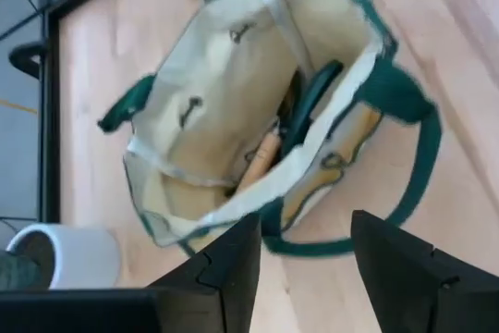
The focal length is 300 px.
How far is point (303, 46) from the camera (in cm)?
26.2
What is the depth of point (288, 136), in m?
0.269
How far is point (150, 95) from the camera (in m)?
0.199
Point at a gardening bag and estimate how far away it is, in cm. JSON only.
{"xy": [278, 66], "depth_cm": 26.4}
